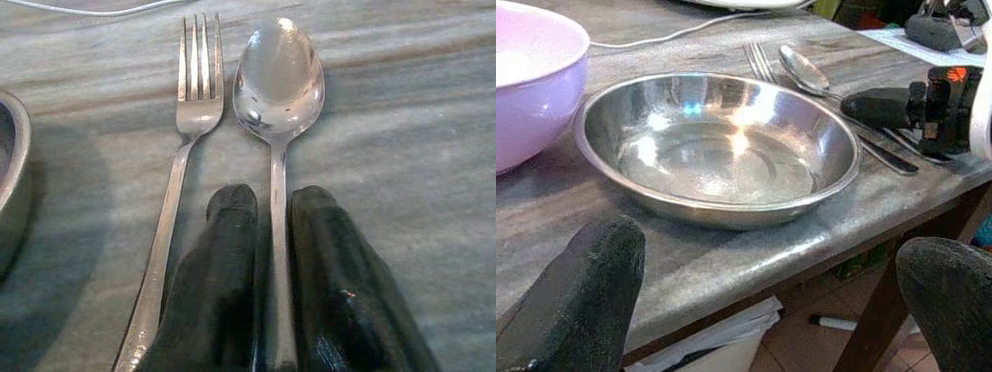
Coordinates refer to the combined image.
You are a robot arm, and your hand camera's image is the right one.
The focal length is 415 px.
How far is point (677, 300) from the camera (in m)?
0.173
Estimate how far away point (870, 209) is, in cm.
24.3
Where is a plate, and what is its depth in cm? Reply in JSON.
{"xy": [726, 148], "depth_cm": 26.9}
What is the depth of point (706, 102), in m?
0.283
